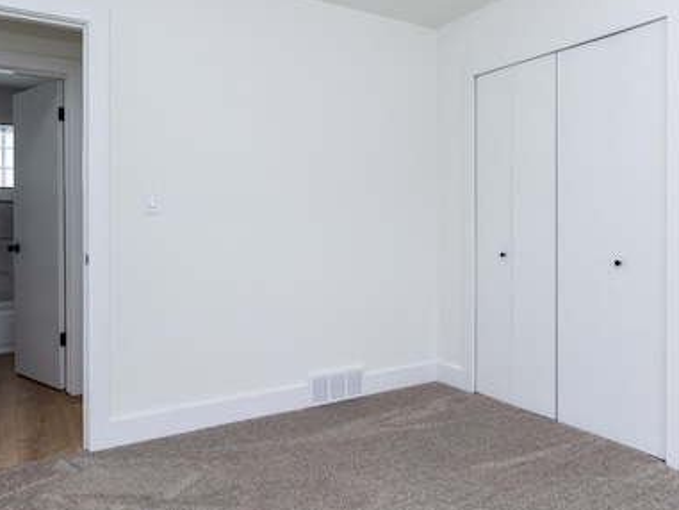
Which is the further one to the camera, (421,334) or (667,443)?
(421,334)

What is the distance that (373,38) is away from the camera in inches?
142

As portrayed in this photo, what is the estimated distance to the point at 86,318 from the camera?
2.81 meters

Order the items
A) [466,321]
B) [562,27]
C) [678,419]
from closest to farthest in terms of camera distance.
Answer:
[678,419] < [562,27] < [466,321]

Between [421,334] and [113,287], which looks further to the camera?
[421,334]

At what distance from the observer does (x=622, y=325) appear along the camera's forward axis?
110 inches

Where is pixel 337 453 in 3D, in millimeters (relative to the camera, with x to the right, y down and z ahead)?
(-7, 907, 2747)

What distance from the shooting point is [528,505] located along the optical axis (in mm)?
2231

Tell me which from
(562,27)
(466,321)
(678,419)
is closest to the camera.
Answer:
(678,419)

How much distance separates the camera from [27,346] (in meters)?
4.22

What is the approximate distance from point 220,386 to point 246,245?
75 cm

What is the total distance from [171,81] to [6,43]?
124 centimetres

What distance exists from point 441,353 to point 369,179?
126 cm

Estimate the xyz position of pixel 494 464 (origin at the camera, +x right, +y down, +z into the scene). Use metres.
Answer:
(0.68, 0.91, 2.61)

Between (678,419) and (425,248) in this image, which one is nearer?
(678,419)

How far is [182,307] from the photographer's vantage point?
3029 millimetres

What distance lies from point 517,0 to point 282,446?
106 inches

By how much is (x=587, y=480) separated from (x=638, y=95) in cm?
171

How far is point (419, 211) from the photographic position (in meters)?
3.87

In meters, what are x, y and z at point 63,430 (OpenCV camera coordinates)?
(-1.43, 0.91, 3.14)

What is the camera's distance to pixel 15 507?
2.25 m

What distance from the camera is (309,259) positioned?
344 cm

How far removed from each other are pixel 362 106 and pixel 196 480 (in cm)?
227
